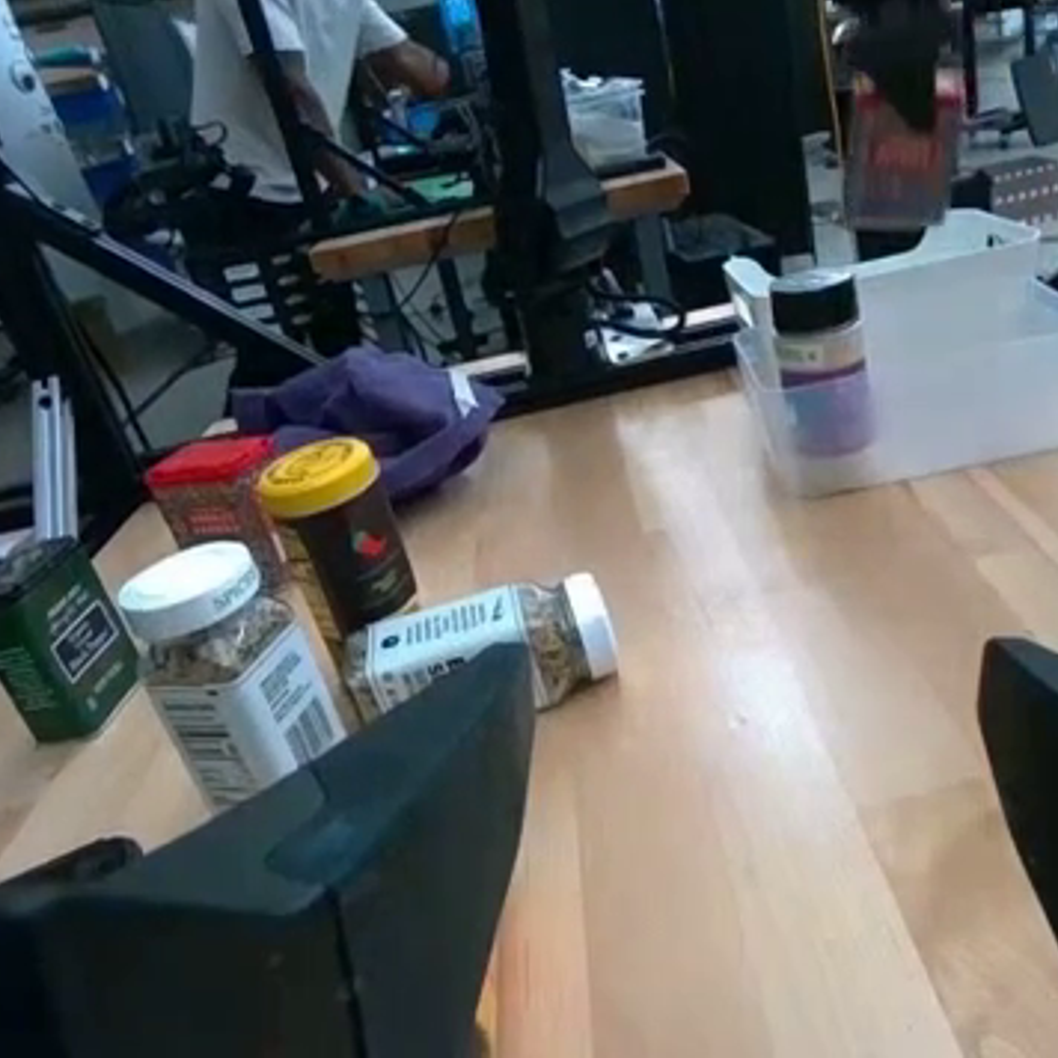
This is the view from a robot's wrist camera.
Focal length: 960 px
Input: Hey, how wide's the yellow-lidded jar? (in m) Leave out the unit.
Output: 0.049
Input: Which would the camera see as farther away: the red-capped container or the yellow-lidded jar?
Output: red-capped container
Input: What is the real-world size of the yellow-lidded jar at its longest? (in m) Leave out the unit.
Output: 0.079
